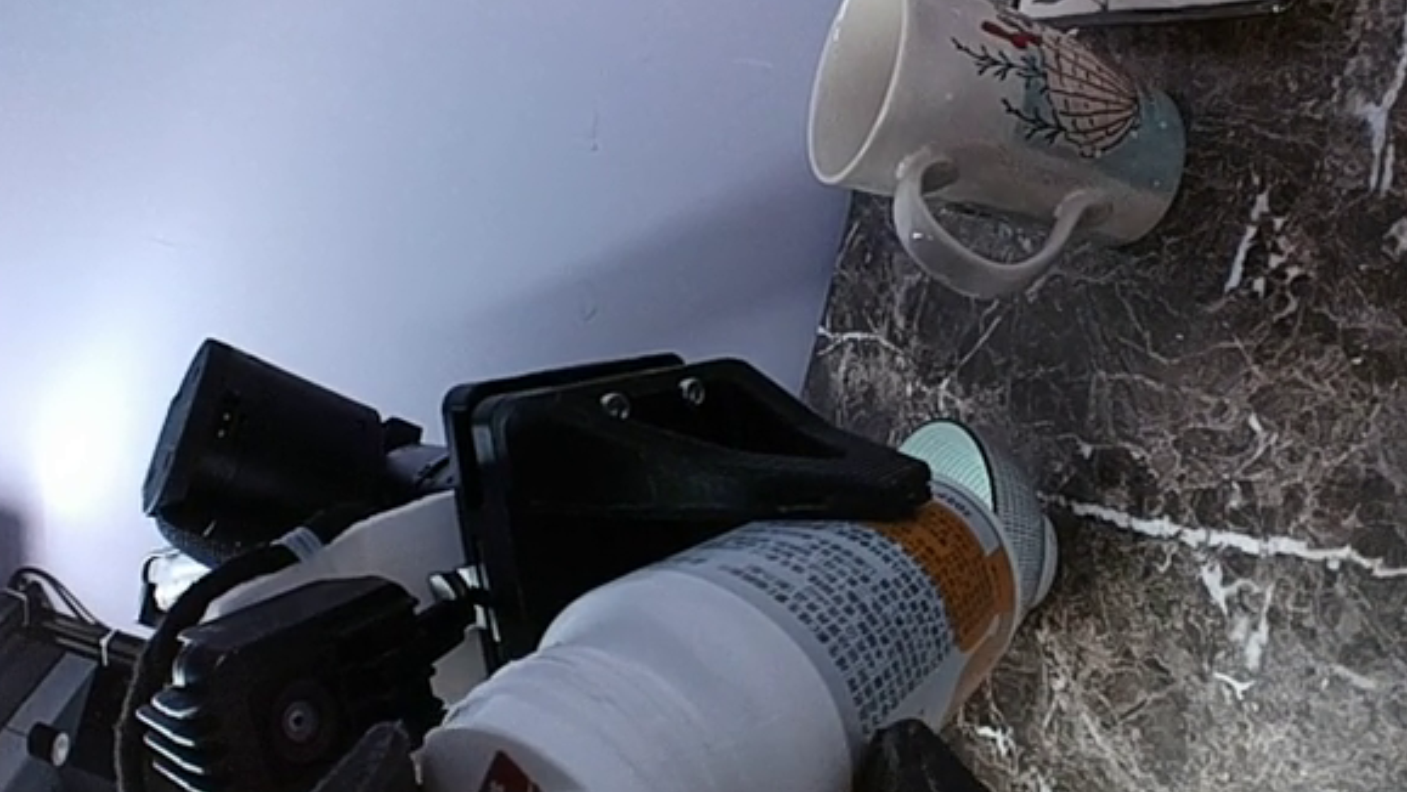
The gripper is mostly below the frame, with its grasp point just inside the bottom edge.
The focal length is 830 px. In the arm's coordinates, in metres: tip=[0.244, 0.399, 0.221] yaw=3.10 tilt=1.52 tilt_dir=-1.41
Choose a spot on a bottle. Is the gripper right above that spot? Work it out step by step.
Bottle: at (790, 671)
Spot straight below the gripper: right of the image
Offset right in the image ≈ 0.018 m (measured in the arm's xy plane; from this camera angle, the point appears left of the landing spot)
Offset up in the image ≈ 0.006 m
Image right, in the arm's axes = (cos(yaw), sin(yaw)) = (cos(3.10), sin(3.10)) = (-0.999, 0.042)
Image up, in the arm's axes = (-sin(yaw), cos(yaw)) = (-0.042, -0.999)
Move = offset right × image right + offset up × image up = 0.018 × (-0.999, 0.042) + 0.006 × (-0.042, -0.999) = (-0.018, -0.005) m
New position = tip + move = (0.244, 0.399) + (-0.018, -0.005) = (0.226, 0.394) m
Distance to move = √((-0.018)² + (-0.005)²) = 0.019 m
Lined up (within 0.02 m)? 0.019 < 0.02, so yes
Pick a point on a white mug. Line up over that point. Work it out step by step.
White mug: at (985, 125)
Spot straight below the gripper: right of the image
Offset right in the image ≈ 0.029 m (measured in the arm's xy plane; from this camera angle, the point appears left of the landing spot)
Offset up in the image ≈ 0.213 m
Image right, in the arm's axes = (cos(yaw), sin(yaw)) = (cos(3.10), sin(3.10)) = (-0.999, 0.042)
Image up, in the arm's axes = (-sin(yaw), cos(yaw)) = (-0.042, -0.999)
Move = offset right × image right + offset up × image up = 0.029 × (-0.999, 0.042) + 0.213 × (-0.042, -0.999) = (-0.038, -0.212) m
New position = tip + move = (0.244, 0.399) + (-0.038, -0.212) = (0.206, 0.187) m
Distance to move = √((-0.038)² + (-0.212)²) = 0.215 m
Lined up before moving (within 0.02 m)? 0.215 ≥ 0.02, so no
